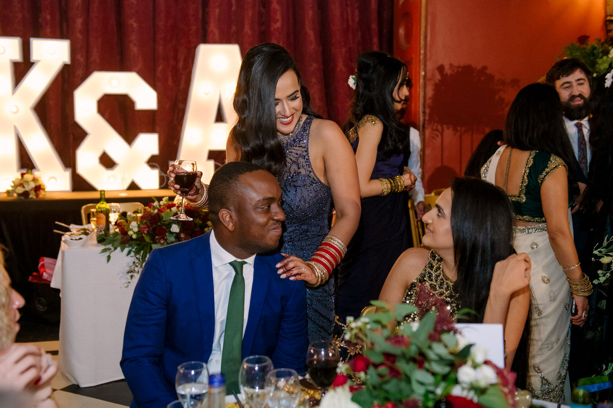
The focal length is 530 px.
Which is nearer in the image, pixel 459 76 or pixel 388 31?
pixel 459 76

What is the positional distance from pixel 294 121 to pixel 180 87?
4474 millimetres

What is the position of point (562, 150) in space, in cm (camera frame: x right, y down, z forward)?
(120, -25, 248)

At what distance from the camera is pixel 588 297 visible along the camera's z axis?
2.57 m

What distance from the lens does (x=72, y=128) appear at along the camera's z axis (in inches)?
234

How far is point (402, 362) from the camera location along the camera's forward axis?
943 millimetres

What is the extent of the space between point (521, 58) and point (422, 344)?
16.9 feet

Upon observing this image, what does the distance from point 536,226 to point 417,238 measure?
5.15 feet

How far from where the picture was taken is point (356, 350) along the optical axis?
139cm

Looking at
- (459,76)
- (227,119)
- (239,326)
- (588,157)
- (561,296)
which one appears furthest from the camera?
(227,119)

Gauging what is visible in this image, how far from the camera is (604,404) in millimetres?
1089

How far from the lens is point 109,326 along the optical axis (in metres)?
3.24

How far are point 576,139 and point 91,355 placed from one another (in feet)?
11.2

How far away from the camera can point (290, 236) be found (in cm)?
219

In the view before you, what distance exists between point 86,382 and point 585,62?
4.17m

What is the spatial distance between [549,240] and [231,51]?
4.60 metres

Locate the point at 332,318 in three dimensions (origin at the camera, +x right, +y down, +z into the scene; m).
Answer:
(0.11, 0.48, 2.20)

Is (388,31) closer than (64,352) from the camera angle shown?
No

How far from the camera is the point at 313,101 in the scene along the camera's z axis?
644cm

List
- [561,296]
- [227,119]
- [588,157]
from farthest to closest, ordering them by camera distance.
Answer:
[227,119] > [588,157] > [561,296]

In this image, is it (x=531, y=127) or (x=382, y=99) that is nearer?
(x=531, y=127)

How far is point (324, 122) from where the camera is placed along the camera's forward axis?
214 centimetres

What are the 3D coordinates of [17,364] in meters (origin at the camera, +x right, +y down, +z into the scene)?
(-0.56, 0.31, 1.02)
